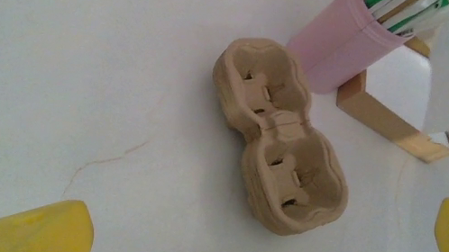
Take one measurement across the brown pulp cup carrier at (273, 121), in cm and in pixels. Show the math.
Real size ≈ 21.0 cm
Edges: (246, 39), (309, 228)
Apparent size = √((309 − 246)² + (228 − 39)²) = 199 px
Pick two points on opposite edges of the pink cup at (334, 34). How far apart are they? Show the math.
Real size ≈ 9.6 cm
Edges: (318, 15), (364, 69)
Apparent size = √((364 − 318)² + (69 − 15)²) = 71 px
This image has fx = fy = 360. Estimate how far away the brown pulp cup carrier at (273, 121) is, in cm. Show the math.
Distance from the camera = focal length × real size ÷ apparent size = 360 × 21.0 ÷ 199 = 38.0 cm
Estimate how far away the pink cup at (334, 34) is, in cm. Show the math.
Distance from the camera = focal length × real size ÷ apparent size = 360 × 9.6 ÷ 71 = 48.7 cm
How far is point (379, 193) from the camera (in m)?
0.511
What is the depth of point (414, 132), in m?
0.541
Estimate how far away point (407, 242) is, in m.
0.497
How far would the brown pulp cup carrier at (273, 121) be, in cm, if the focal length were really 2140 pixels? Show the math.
Distance from the camera = focal length × real size ÷ apparent size = 2140 × 21.0 ÷ 199 = 225.8 cm
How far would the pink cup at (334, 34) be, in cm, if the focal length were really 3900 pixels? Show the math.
Distance from the camera = focal length × real size ÷ apparent size = 3900 × 9.6 ÷ 71 = 527.3 cm
